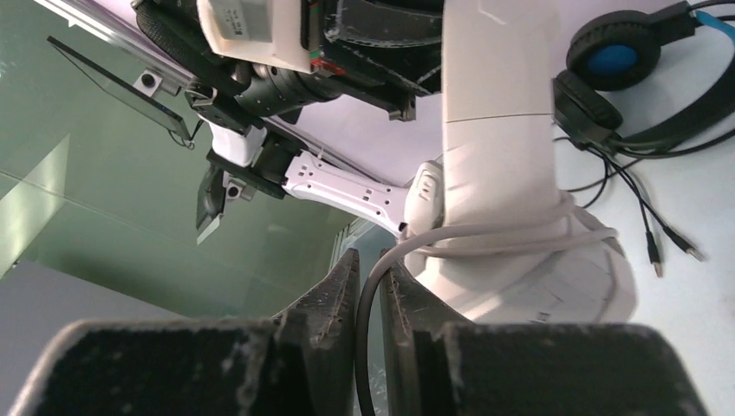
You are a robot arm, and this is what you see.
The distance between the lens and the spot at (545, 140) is 12.9 centimeters.
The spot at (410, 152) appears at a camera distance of 83.2 centimeters.
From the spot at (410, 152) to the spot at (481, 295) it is 71.3 centimeters.
